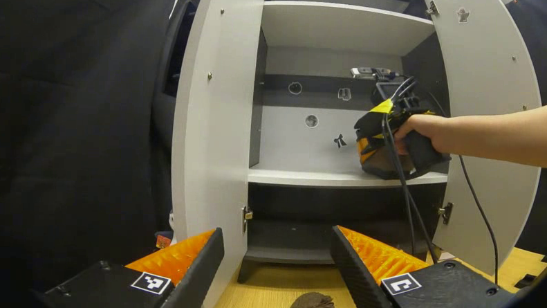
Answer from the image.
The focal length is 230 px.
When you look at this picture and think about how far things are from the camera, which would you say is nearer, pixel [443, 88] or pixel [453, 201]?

pixel [453, 201]

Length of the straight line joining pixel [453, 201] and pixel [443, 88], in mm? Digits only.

346

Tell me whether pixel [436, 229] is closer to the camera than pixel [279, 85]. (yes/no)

yes

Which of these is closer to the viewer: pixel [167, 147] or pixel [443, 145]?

pixel [443, 145]

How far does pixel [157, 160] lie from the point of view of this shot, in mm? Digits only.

919

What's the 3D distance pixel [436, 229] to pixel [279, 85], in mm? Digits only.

726

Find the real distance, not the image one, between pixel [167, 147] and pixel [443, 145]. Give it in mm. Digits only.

964

